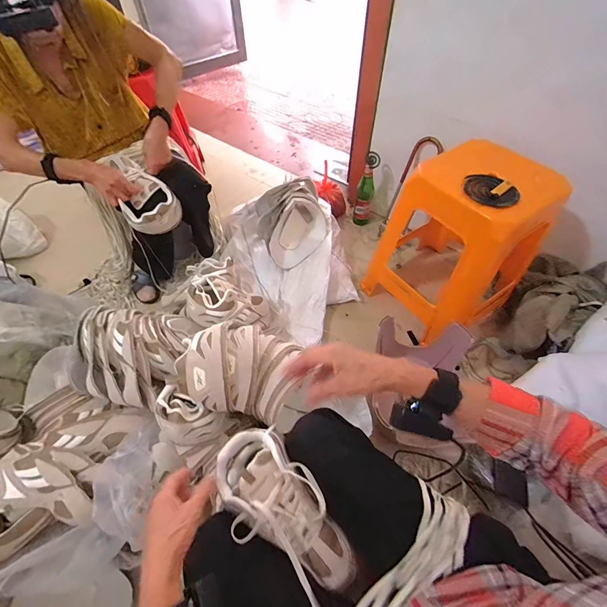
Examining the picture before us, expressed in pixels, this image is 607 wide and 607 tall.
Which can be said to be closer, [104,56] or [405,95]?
[104,56]

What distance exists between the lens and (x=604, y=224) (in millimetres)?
1082

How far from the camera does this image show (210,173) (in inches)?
66.37

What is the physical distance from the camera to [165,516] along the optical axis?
0.37m

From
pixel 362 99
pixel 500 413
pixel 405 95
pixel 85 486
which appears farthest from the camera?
pixel 405 95

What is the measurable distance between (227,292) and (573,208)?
4.054ft

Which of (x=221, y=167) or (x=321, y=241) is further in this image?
(x=221, y=167)

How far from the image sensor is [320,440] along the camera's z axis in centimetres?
54.6

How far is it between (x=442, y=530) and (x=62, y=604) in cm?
75.9

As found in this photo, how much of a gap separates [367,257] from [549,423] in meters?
0.99

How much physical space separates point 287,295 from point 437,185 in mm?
549

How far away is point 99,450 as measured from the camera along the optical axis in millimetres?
700

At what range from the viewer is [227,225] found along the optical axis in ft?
4.04

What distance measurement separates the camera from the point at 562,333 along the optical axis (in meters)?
0.91

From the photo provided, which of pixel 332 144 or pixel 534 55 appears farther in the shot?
pixel 332 144

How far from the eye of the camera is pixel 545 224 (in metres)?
0.87

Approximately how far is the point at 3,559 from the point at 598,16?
5.253 feet

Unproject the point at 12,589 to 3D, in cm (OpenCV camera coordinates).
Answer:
(-53.6, 52.7, 58.2)

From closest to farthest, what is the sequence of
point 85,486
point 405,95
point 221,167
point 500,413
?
point 500,413 → point 85,486 → point 405,95 → point 221,167

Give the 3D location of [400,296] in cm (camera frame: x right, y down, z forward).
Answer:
(31.5, -2.3, 102.1)

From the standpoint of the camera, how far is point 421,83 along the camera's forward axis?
121.8 centimetres

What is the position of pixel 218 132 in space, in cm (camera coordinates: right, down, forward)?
(-53.8, -108.5, 200.6)

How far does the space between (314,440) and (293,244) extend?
0.74 meters
